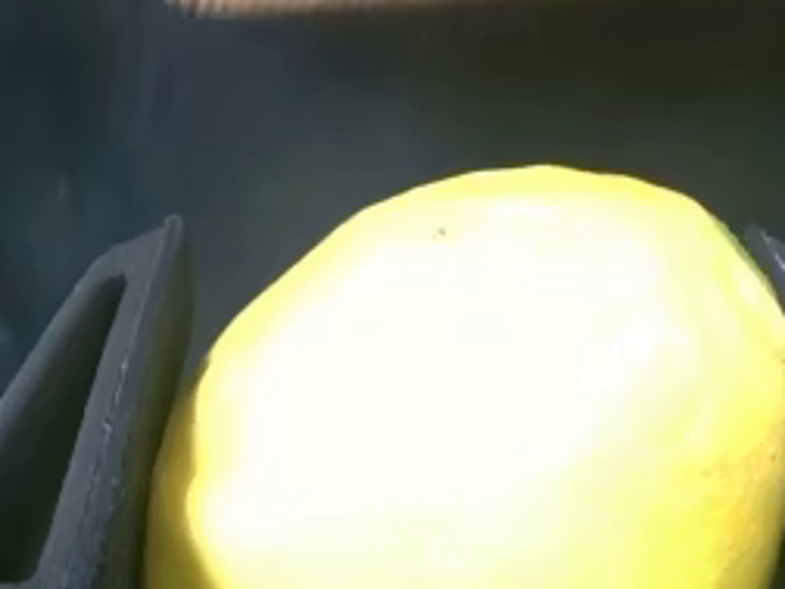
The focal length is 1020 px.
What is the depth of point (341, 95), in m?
0.198
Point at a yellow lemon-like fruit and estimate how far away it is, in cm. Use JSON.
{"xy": [478, 475], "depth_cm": 8.7}
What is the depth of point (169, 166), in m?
0.204
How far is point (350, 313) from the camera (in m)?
0.096
